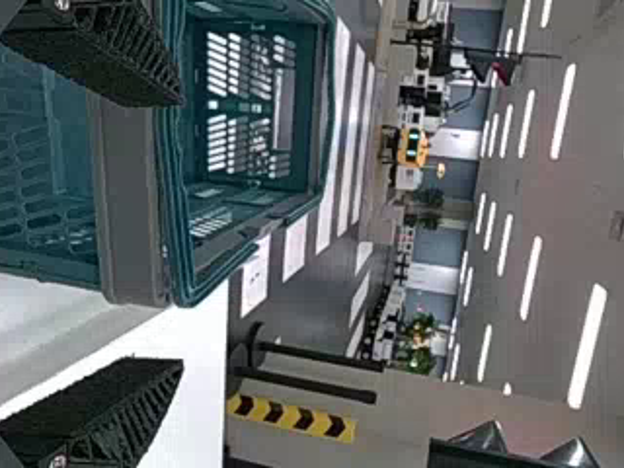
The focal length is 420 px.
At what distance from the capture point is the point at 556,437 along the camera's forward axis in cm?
241.7

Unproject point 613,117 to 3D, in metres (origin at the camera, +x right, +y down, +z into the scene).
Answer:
(2.977, -1.151, 3.931)

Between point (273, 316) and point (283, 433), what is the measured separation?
0.949 m

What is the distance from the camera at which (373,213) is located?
731.2cm

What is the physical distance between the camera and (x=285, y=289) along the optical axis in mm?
3462

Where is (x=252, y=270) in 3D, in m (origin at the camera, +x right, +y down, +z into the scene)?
(-0.369, 0.227, 2.707)

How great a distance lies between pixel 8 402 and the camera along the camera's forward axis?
300 mm

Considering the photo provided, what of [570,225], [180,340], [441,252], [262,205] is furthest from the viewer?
[441,252]

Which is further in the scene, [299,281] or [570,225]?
[570,225]

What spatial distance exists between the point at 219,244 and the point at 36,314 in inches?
6.59

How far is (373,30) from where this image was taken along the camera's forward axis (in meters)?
5.475

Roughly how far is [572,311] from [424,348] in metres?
6.245

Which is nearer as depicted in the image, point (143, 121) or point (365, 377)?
point (143, 121)

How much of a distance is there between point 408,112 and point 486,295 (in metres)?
4.284

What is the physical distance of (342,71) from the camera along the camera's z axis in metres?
4.208

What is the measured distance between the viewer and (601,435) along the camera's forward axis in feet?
8.077

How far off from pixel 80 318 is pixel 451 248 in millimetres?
12522

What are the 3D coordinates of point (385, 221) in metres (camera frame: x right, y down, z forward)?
(1.190, -0.206, 6.776)

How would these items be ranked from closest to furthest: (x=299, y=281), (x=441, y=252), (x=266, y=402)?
(x=266, y=402)
(x=299, y=281)
(x=441, y=252)

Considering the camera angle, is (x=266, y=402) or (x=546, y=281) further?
(x=546, y=281)

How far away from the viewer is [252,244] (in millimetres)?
326

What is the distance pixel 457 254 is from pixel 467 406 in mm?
9958

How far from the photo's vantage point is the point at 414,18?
7057 millimetres
